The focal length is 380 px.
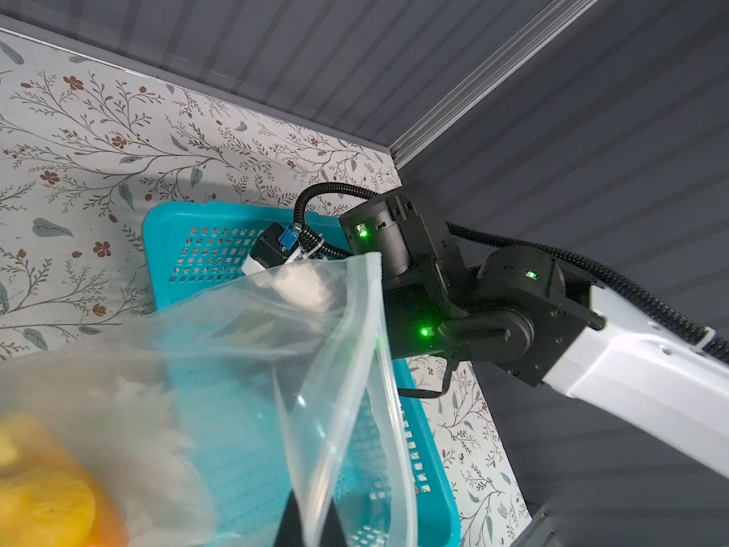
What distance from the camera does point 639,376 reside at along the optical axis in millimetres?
252

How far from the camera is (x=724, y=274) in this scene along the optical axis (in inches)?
23.19

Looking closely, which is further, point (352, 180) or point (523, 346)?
point (352, 180)

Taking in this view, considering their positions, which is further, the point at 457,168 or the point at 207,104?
the point at 457,168

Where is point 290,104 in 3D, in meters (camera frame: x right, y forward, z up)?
(-0.135, 0.671, 0.277)

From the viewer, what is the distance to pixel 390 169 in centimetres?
83.0

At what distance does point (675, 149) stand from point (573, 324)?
1.680ft

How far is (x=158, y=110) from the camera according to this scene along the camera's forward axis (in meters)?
0.457

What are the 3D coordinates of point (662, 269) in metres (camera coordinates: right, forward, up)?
(0.428, 0.628, 0.004)

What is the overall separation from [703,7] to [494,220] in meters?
0.364

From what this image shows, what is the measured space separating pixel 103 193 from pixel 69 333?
146 millimetres

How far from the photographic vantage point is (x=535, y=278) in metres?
0.283

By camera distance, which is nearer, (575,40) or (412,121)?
(575,40)

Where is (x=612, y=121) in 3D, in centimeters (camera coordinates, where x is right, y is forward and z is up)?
(37.7, 66.9, 21.9)

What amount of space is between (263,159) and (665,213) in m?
0.592

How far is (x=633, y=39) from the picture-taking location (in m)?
0.653

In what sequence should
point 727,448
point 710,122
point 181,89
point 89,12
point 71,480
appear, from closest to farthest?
point 71,480 < point 727,448 < point 89,12 < point 181,89 < point 710,122

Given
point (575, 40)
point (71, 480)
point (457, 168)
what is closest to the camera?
point (71, 480)

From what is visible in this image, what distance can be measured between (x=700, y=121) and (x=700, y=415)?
1.704 feet

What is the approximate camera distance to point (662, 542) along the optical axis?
2.044 feet

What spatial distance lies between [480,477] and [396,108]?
644mm

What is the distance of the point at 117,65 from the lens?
1.444 ft

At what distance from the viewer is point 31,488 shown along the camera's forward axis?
180mm
